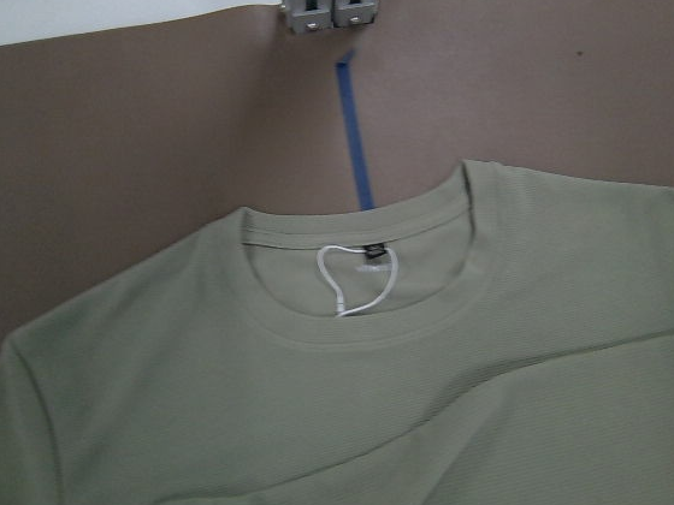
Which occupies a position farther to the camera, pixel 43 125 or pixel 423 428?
pixel 43 125

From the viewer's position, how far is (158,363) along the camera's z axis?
1.202 ft

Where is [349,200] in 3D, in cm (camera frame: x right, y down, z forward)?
(0.9, -3.8, 39.9)

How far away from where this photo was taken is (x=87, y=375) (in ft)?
1.192

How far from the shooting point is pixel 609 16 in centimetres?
44.1

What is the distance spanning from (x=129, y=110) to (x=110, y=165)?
0.148ft

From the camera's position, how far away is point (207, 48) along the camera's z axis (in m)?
0.424

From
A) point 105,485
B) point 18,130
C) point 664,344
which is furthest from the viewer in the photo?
point 18,130

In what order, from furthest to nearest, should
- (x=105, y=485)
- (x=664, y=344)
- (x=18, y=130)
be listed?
(x=18, y=130) > (x=664, y=344) > (x=105, y=485)

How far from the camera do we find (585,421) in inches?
14.26

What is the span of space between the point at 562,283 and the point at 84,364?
0.327 metres

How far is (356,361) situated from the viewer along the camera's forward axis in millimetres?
370

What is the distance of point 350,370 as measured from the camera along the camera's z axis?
1.207 feet

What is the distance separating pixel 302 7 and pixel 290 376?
262 millimetres

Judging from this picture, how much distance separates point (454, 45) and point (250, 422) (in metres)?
0.316

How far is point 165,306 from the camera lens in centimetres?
37.5

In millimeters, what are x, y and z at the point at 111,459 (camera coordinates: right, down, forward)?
(-142, 130, 351)

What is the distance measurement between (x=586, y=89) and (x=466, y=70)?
0.308 ft

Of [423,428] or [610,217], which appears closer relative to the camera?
[423,428]

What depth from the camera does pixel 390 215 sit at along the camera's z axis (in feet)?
1.300

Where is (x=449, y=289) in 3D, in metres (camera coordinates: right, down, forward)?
(0.078, 0.025, 0.384)

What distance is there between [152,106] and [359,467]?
0.963 feet
